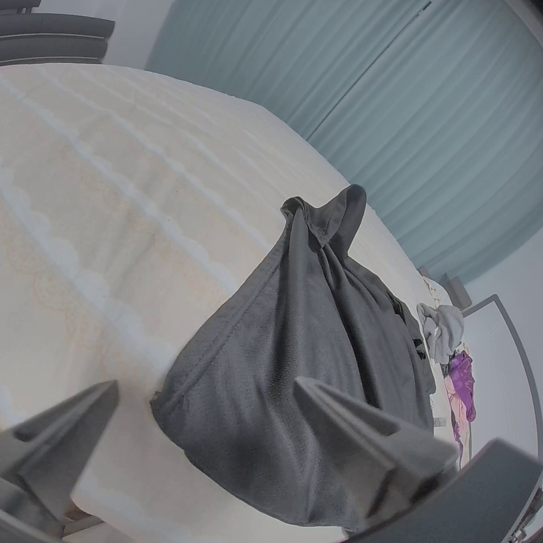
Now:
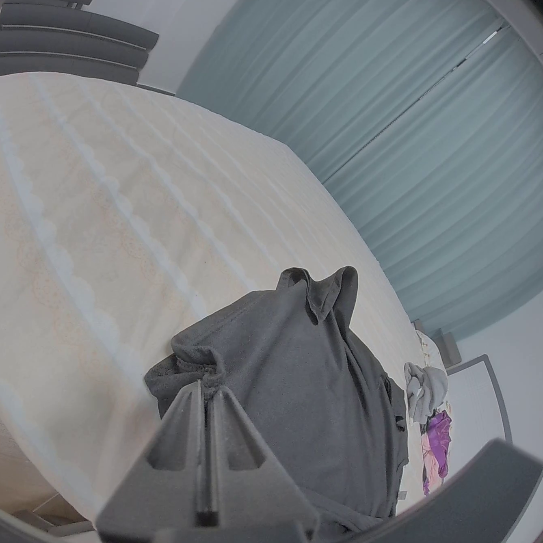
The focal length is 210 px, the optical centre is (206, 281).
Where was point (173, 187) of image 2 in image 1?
[137, 132]
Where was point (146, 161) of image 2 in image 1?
[107, 115]
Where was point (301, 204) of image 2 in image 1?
[283, 151]
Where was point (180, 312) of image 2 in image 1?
[151, 235]
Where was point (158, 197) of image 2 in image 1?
[120, 140]
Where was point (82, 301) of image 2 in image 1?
[38, 231]
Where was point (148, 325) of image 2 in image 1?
[112, 249]
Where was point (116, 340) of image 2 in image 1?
[75, 265]
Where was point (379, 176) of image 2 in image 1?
[361, 125]
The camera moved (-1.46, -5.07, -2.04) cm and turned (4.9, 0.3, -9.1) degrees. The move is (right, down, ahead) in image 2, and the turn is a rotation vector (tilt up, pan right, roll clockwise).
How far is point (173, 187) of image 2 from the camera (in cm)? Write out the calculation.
Match in image 1: (137, 132)
Lens distortion: too large to triangulate
Depth: about 24.0 cm
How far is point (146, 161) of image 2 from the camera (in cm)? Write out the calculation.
Match in image 1: (107, 115)
Lens distortion: too large to triangulate
Depth: about 23.7 cm
